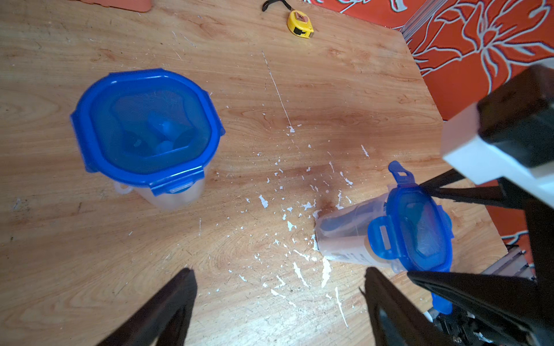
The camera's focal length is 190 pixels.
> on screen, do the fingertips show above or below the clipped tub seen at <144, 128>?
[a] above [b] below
[b]
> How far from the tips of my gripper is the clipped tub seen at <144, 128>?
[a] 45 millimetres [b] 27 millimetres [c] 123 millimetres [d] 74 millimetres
[c]
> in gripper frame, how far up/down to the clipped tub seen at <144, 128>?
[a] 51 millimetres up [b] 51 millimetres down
[a]
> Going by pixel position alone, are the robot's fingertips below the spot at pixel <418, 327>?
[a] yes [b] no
[b]
